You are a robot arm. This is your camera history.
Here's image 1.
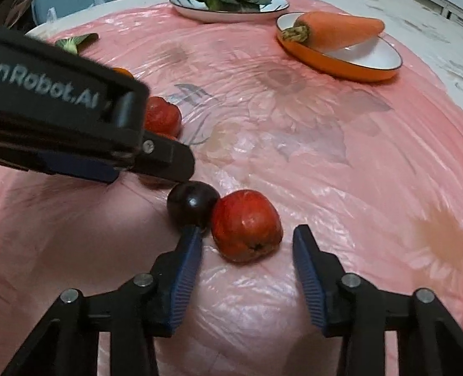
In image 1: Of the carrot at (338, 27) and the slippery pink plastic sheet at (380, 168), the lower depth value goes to the slippery pink plastic sheet.
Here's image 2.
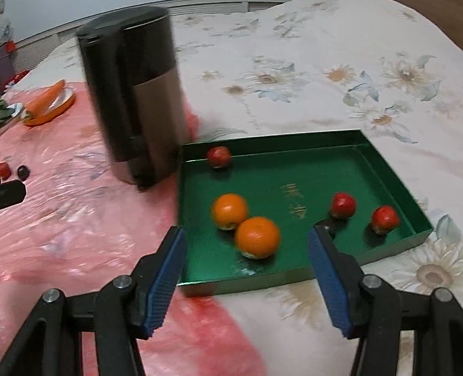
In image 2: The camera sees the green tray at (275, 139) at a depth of 15.3 in.
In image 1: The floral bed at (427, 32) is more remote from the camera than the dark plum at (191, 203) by 11.3 in.
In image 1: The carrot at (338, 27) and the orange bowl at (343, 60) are 2.2 in apart.
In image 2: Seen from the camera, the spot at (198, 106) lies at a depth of 19.9 in.
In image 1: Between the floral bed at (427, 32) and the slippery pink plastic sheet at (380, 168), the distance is 23.1 in.
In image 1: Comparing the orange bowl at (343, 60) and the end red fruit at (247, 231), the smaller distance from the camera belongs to the end red fruit.
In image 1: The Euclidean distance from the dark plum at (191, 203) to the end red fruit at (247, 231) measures 1.3 in.
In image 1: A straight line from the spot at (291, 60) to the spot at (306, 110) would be 3.6 in long.
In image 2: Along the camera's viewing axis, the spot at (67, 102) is 21.4 in out.
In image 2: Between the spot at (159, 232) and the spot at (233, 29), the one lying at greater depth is the spot at (233, 29).
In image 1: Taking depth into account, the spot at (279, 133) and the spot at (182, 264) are 4.6 in apart.
